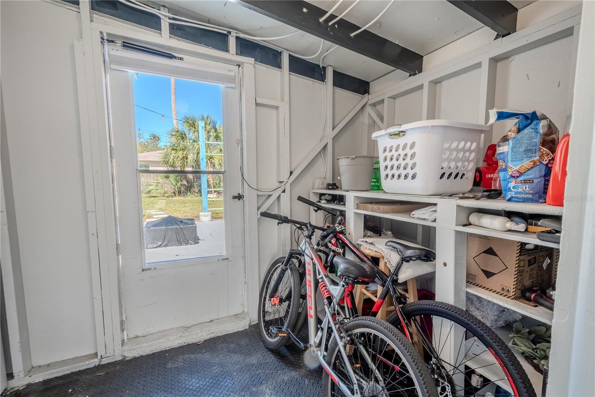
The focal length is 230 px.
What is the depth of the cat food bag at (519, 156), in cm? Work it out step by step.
Endpoints: (523, 111), (523, 202)
Real size ≈ 35.3 cm
Apparent size = 202 - 111 = 91 px
Distance = focal length * real size / apparent size = 230 * 35.3 / 91 = 89.2 cm
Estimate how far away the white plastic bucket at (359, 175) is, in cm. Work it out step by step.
Endpoints: (336, 159), (376, 159)
Real size ≈ 30.9 cm
Apparent size = 376 - 336 = 40 px
Distance = focal length * real size / apparent size = 230 * 30.9 / 40 = 177.7 cm
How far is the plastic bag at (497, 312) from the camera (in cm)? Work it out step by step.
Endpoints: (465, 294), (521, 318)
Real size ≈ 30.2 cm
Apparent size = sqrt((521 - 465)^2 + (318 - 294)^2) = 61 px
Distance = focal length * real size / apparent size = 230 * 30.2 / 61 = 113.9 cm
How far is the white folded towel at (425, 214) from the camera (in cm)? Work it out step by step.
Endpoints: (410, 214), (436, 214)
Real size ≈ 13.9 cm
Apparent size = 436 - 410 = 26 px
Distance = focal length * real size / apparent size = 230 * 13.9 / 26 = 123.0 cm
